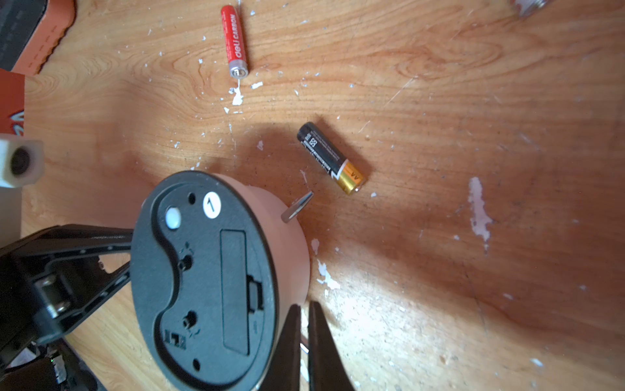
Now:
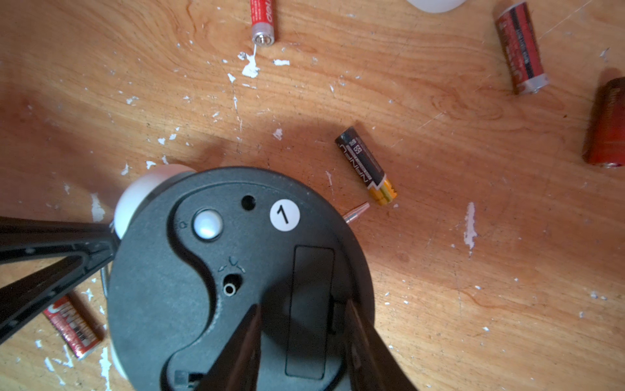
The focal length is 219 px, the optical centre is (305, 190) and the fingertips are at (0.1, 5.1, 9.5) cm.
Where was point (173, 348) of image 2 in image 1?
[159, 309]
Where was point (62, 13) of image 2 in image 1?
[145, 101]
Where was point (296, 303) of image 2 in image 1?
[224, 279]
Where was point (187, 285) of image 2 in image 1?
[163, 263]
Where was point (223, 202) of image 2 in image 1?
[179, 200]
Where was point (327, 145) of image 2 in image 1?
[298, 145]
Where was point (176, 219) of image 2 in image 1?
[158, 216]
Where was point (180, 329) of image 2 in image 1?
[161, 295]
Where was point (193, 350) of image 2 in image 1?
[170, 313]
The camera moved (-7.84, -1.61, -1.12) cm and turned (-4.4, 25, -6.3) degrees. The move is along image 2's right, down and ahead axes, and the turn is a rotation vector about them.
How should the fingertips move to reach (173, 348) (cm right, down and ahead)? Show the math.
Match in image 1: (159, 309)
Lens distortion: small
Corrected for the turn = (159, 309) rotated by (4.4, -25, 6.3) degrees = (-62, 319)
Disparity in x = -62 - 173 = -235 px
Pixels from centre = -62 - 305 = -367 px
Depth = (focal length × move right - pixels from centre × move ahead) / disparity = (219 × (-7.84) - (-367) × (-1.12)) / (-235) = (-1716.96 - 411.04) / (-235) = -2128 / (-235) = 9.1 cm
Right of the camera ≈ -5.5 cm
Down from the camera ≈ 6.1 cm
From the fingertips = (right, down, depth) - fingertips = (-5.5, 6.1, 9.1) - (0.1, 5.1, 9.5) = (-5.6, 1.0, -0.4) cm
Between the fingers? no
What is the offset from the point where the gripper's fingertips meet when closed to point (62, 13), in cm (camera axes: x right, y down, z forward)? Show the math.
Match in image 1: (145, 101)
Lens distortion: small
Corrected for the turn = (145, 101) rotated by (4.4, -25, 6.3) degrees = (-87, -27)
Disparity in x = -87 - 62 = -149 px
Pixels from centre = -87 - 305 = -392 px
Depth = (focal length × move right - pixels from centre × move ahead) / disparity = (219 × (-7.84) - (-392) × (-1.12)) / (-149) = (-1716.96 - 439.04) / (-149) = -2156 / (-149) = 14.5 cm
Right of the camera ≈ -16.2 cm
Down from the camera ≈ -11.0 cm
From the fingertips = (right, down, depth) - fingertips = (-16.2, -11.0, 14.5) - (0.1, 5.1, 9.5) = (-16.3, -16.1, 5.0) cm
Between the fingers? no
